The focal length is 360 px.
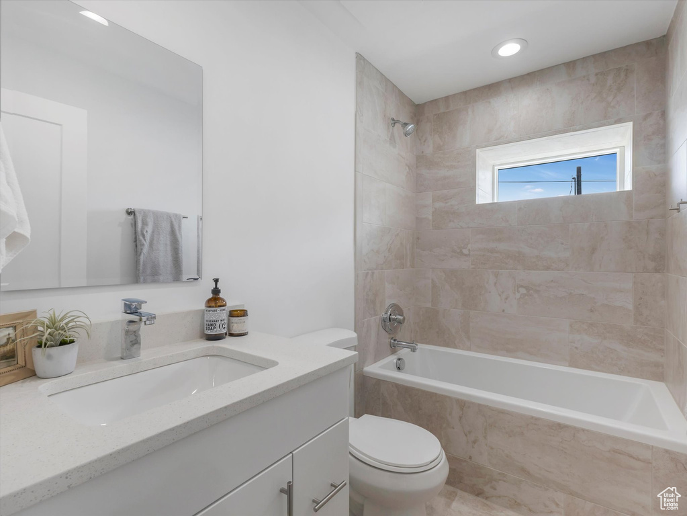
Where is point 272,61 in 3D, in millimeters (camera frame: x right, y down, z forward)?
(-327, -910, 1671)

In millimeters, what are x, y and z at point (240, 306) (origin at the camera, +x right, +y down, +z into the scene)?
(-417, 198, 1464)

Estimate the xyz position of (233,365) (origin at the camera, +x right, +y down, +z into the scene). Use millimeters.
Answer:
(-349, 342, 1145)

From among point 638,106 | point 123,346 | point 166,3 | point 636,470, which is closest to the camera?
point 123,346

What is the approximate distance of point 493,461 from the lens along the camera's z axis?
1.91 m

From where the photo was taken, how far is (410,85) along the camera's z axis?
2.72 meters

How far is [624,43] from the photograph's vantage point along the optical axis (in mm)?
2184

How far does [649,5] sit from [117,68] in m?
2.49

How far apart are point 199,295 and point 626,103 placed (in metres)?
2.67

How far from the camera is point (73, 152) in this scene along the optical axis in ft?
3.38

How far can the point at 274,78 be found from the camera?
1677 mm

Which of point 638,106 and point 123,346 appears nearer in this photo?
point 123,346

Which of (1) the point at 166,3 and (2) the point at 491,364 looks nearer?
(1) the point at 166,3

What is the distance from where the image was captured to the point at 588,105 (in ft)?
7.65

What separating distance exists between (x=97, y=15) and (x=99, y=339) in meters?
0.97

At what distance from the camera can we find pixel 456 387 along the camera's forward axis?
2023 mm

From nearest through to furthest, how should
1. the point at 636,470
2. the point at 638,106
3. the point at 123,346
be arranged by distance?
the point at 123,346
the point at 636,470
the point at 638,106

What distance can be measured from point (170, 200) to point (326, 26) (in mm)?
1423

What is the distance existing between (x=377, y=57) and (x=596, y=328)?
2248mm

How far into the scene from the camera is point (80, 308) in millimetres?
1045

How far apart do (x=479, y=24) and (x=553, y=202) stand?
1221 mm

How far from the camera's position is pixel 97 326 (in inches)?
40.8

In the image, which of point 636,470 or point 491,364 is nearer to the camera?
point 636,470
